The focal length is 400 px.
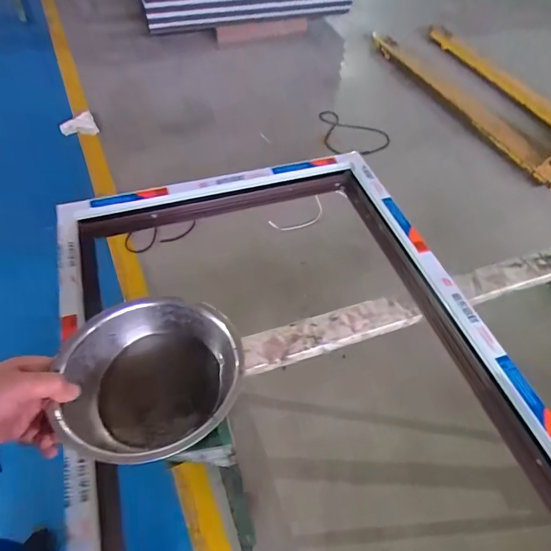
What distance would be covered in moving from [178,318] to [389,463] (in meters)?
1.17

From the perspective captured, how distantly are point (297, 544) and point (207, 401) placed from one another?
3.312 ft

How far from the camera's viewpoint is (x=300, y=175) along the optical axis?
2.990 ft

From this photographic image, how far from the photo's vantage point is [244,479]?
132.5 centimetres

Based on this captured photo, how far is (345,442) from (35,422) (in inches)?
47.45

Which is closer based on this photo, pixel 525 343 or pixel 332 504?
pixel 332 504

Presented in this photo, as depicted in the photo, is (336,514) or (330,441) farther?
(330,441)

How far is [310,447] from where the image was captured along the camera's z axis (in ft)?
4.62

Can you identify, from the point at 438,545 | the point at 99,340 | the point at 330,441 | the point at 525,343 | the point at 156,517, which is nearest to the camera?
the point at 99,340

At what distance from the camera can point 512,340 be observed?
1986 mm

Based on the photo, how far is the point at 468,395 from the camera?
1483 mm

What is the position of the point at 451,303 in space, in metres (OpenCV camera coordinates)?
(0.306, 0.049, 0.692)

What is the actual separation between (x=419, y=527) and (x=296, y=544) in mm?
383

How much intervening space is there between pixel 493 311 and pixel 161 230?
1695 millimetres

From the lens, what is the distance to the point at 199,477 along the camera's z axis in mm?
1228

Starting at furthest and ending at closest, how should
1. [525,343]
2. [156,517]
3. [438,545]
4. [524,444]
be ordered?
[525,343] > [438,545] > [156,517] > [524,444]

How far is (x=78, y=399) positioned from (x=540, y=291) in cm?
206.4

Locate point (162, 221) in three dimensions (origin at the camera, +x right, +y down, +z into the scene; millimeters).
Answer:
(-248, -118, 872)

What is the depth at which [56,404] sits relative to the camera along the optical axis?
0.39m

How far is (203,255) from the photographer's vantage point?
1.88m

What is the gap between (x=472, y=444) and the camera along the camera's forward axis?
1.40m

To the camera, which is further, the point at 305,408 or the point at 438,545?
the point at 305,408

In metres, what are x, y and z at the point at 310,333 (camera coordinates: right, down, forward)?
(0.064, 0.107, 0.727)
